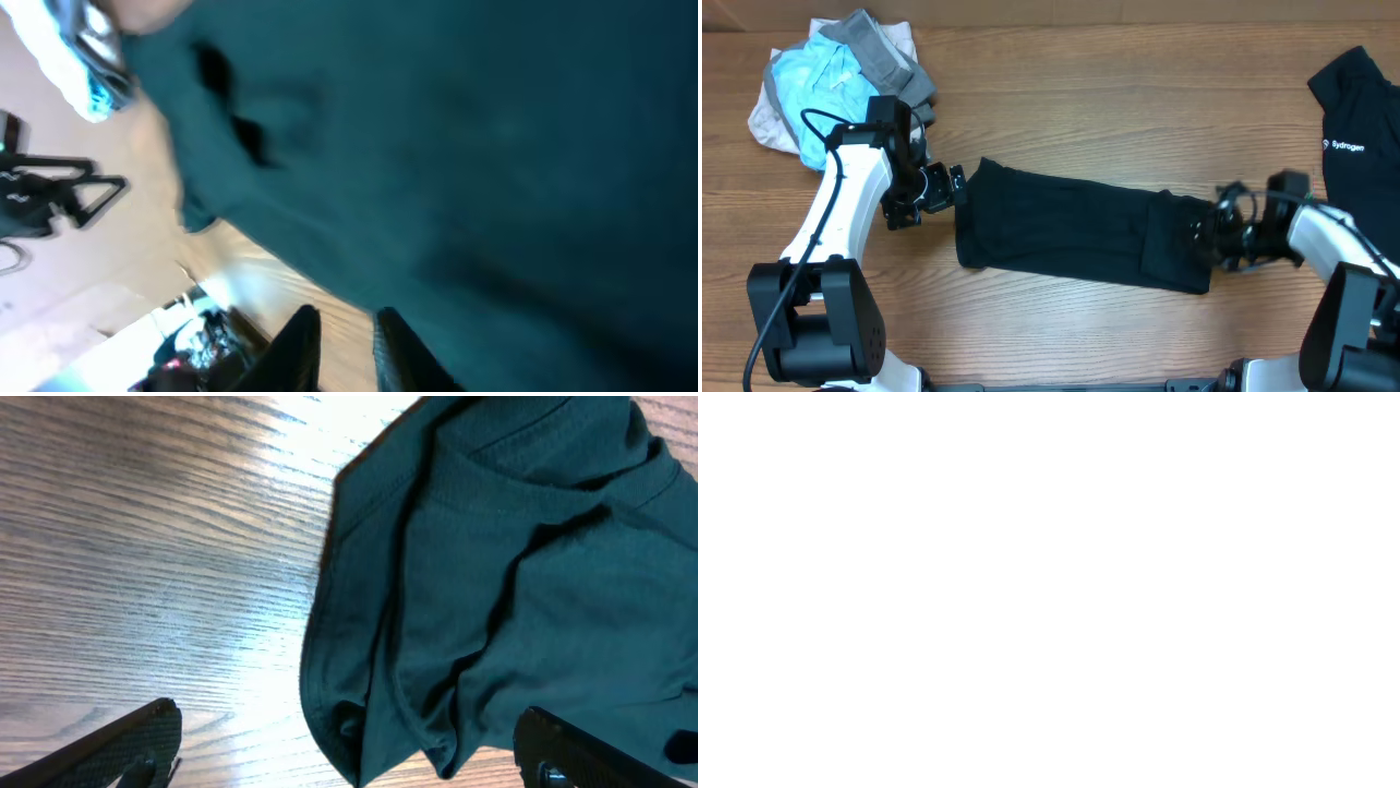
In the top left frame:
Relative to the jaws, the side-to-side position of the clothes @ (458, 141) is 3 cm right.
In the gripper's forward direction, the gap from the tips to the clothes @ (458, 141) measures 3 cm.
